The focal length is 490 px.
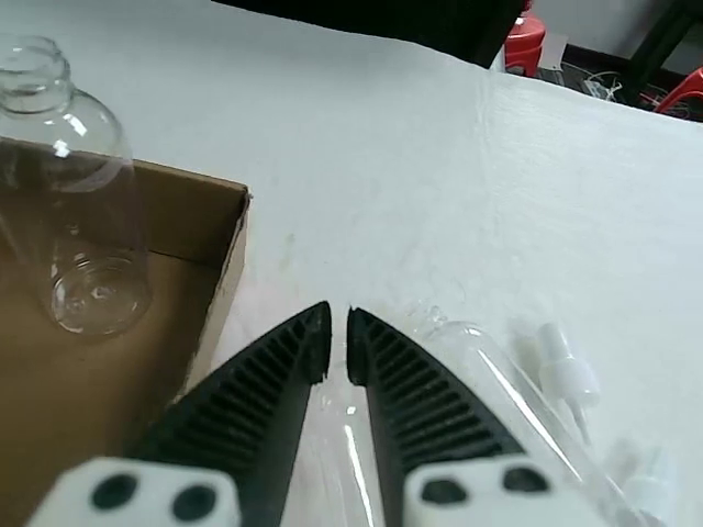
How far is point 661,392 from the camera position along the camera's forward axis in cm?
25.3

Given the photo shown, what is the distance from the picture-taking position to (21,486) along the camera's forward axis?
17.0 cm

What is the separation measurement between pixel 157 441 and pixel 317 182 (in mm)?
235

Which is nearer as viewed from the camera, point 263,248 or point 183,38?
point 263,248

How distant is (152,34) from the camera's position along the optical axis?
37.3 cm

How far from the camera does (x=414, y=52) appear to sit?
433 millimetres

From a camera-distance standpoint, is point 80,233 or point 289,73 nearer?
point 80,233

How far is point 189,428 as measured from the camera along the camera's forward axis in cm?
8.7

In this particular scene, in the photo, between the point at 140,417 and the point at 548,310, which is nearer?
the point at 140,417

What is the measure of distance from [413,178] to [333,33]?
18.4cm

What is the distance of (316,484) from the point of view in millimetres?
190

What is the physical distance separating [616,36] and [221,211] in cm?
174.7

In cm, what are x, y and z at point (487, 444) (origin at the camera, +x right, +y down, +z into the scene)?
(2.2, 3.1, 8.6)

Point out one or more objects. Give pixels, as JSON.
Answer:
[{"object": "clear bottle", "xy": [494, 380]}]

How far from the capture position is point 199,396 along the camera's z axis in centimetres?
9.6

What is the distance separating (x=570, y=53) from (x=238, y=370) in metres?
1.792

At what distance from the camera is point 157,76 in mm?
341

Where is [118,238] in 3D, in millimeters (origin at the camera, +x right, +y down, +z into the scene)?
(-89, -9, 183)
